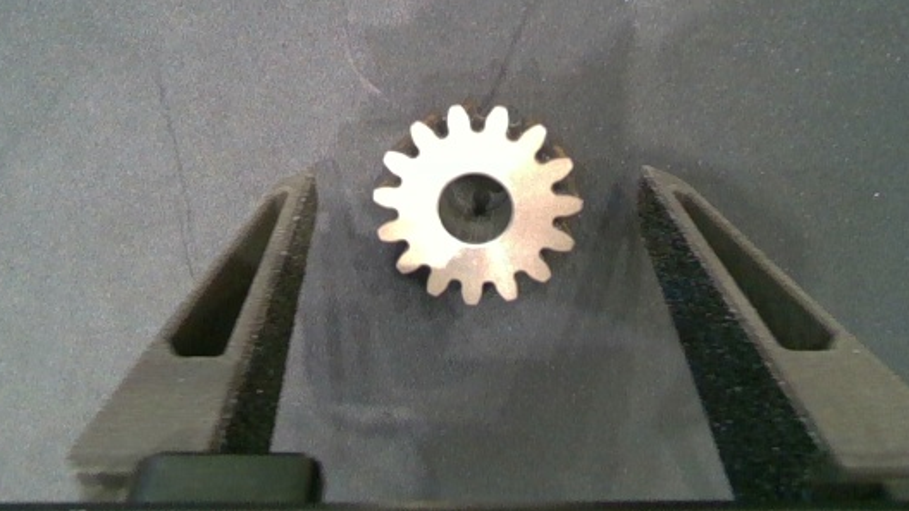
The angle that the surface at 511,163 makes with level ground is 8°.
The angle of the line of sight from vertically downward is 22°.
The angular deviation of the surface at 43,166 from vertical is 90°.
